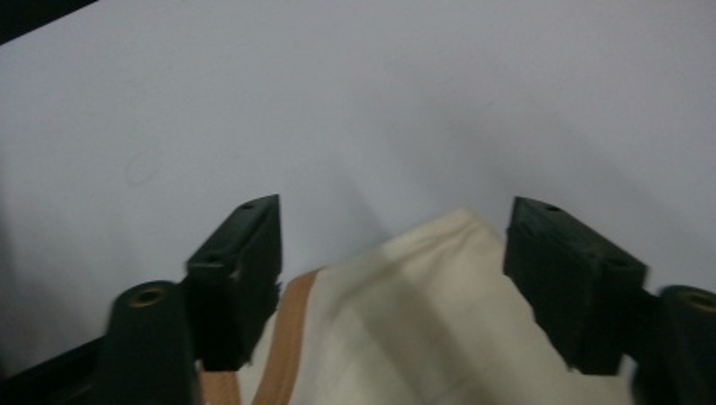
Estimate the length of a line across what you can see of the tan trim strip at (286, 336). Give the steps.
Real span ≈ 1.0 cm
Opposite edges: (275, 334), (301, 341)
Span in the image = √((301 − 275)² + (341 − 334)²) = 27 px
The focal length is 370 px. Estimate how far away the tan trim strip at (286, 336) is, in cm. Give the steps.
Depth = focal length × real span / span in the image = 370 × 1.0 / 27 = 13.7 cm
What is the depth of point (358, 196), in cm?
16.5
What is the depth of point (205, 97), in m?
0.209
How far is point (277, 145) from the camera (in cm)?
18.5
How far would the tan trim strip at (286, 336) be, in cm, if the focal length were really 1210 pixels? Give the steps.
Depth = focal length × real span / span in the image = 1210 × 1.0 / 27 = 44.8 cm
